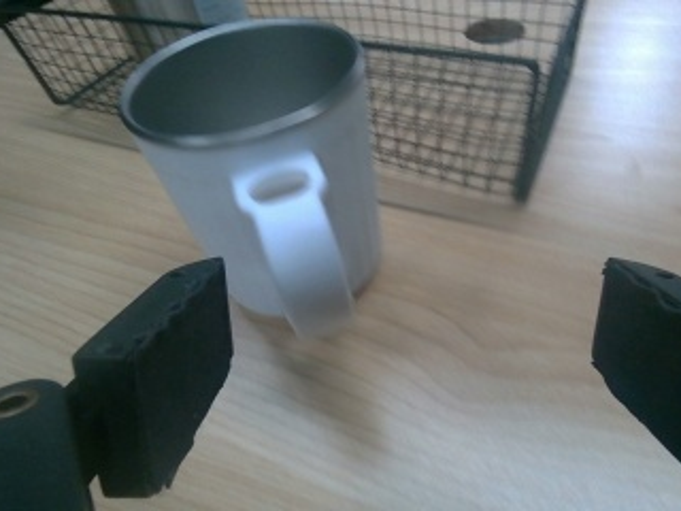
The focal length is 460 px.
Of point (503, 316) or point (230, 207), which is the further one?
point (503, 316)

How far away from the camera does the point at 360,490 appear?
6.39 inches

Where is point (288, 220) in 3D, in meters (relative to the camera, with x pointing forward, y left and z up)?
(0.130, 0.014, 0.010)

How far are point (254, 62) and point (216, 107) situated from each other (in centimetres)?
2.6

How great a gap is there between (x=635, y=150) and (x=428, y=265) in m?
0.146

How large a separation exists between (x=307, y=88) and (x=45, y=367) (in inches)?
6.92

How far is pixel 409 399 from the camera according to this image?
7.14 inches

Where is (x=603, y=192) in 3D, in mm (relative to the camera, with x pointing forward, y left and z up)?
(236, -140, 33)

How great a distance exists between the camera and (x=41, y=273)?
0.869 feet

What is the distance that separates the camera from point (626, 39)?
1.106ft

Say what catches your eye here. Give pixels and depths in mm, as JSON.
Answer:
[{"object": "mug", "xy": [262, 182], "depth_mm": 142}]

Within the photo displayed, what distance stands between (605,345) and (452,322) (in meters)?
0.115

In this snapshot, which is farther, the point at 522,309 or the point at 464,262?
the point at 464,262

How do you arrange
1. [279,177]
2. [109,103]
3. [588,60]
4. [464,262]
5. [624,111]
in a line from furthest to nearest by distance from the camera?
[109,103], [588,60], [624,111], [464,262], [279,177]

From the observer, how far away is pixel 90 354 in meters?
0.063

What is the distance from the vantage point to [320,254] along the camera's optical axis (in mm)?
130

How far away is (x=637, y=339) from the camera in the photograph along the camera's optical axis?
0.254 feet

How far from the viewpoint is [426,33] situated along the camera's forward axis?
39.1 centimetres
